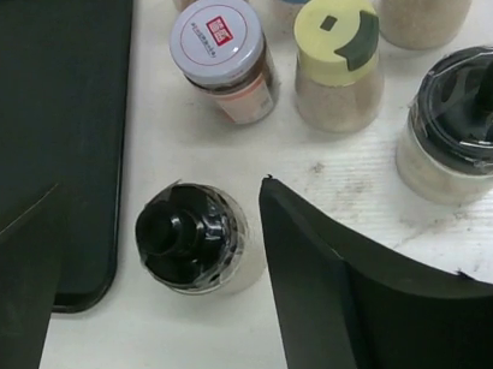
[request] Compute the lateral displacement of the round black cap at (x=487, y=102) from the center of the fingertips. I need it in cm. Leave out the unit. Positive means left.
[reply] -14.9
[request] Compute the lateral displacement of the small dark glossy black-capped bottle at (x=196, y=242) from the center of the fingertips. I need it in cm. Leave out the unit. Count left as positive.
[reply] -1.4
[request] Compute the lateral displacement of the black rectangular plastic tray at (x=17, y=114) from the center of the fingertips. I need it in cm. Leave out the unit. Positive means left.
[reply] 15.1
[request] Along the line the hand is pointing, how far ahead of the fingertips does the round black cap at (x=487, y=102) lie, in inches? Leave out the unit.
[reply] 2.7
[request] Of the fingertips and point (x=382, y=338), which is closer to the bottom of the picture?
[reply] point (x=382, y=338)
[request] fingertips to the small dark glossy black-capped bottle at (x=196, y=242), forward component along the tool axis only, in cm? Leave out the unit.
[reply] 3.0
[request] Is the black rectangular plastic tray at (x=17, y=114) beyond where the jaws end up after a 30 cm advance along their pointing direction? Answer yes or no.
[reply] no
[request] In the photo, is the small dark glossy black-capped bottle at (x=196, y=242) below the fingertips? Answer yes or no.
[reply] yes
